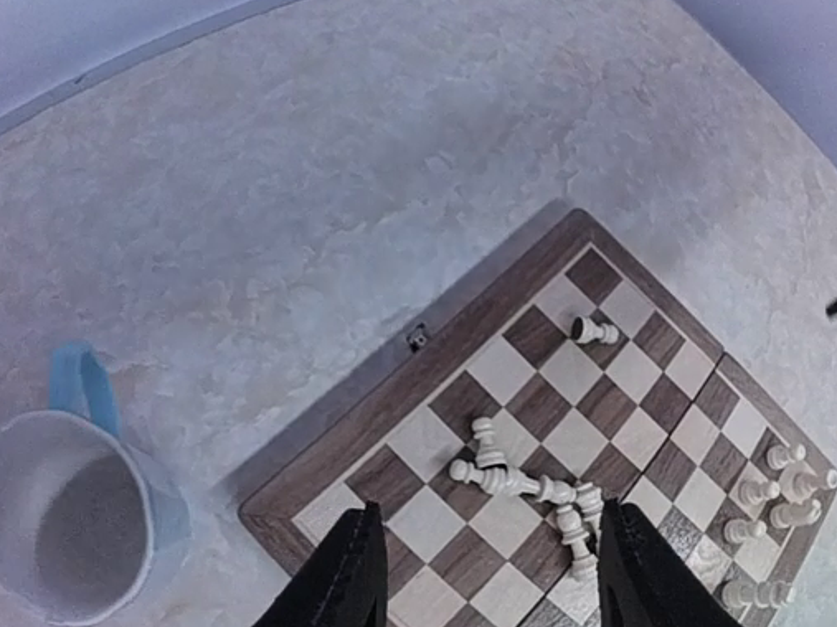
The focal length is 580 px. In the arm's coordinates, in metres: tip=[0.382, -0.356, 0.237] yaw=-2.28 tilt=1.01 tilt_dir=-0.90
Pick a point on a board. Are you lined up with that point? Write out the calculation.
Board: pixel (652, 416)
Where the gripper would land if lowered straight down: (375, 542)
Offset right in the image ≈ 0.161 m
Offset up in the image ≈ 0.071 m
Image right, in the arm's axes = (cos(yaw), sin(yaw)) = (cos(-2.28), sin(-2.28)) = (-0.651, -0.759)
Image up, in the arm's axes = (-sin(yaw), cos(yaw)) = (0.759, -0.651)
Move = offset right · image right + offset up · image up = 0.161 · (-0.651, -0.759) + 0.071 · (0.759, -0.651) = (-0.051, -0.168) m
Goal = tip + move = (0.382, -0.356) + (-0.051, -0.168) = (0.331, -0.524) m
Length of the move = √((-0.051)² + (-0.168)²) = 0.176 m
Lined up (within 0.02 m)? 0.176 ≥ 0.02, so no
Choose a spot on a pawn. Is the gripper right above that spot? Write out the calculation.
Pawn: pixel (586, 332)
Where the gripper would land if lowered straight down: (375, 542)
Offset right in the image ≈ 0.115 m
Offset up in the image ≈ 0.119 m
Image right, in the arm's axes = (cos(yaw), sin(yaw)) = (cos(-2.28), sin(-2.28)) = (-0.651, -0.759)
Image up, in the arm's axes = (-sin(yaw), cos(yaw)) = (0.759, -0.651)
Move = offset right · image right + offset up · image up = 0.115 · (-0.651, -0.759) + 0.119 · (0.759, -0.651) = (0.015, -0.165) m
Goal = tip + move = (0.382, -0.356) + (0.015, -0.165) = (0.397, -0.521) m
Length of the move = √(0.015² + (-0.165)²) = 0.166 m
Lined up (within 0.02 m)? 0.166 ≥ 0.02, so no
